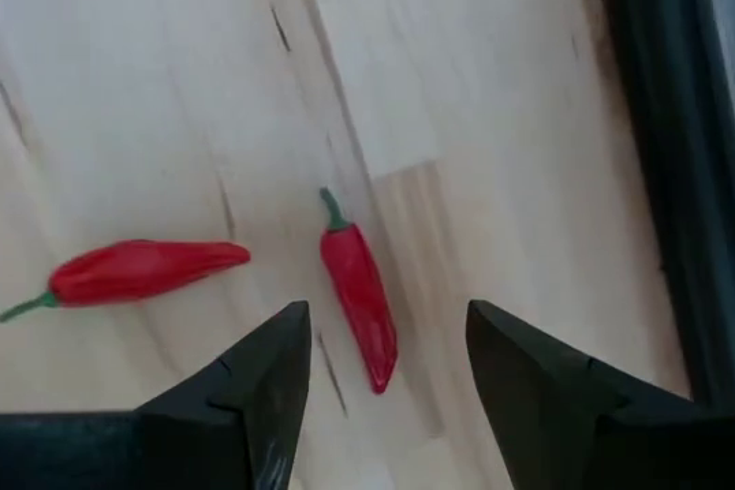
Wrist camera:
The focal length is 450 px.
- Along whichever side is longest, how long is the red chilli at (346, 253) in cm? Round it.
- about 6 cm
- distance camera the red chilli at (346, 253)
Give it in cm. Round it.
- about 13 cm
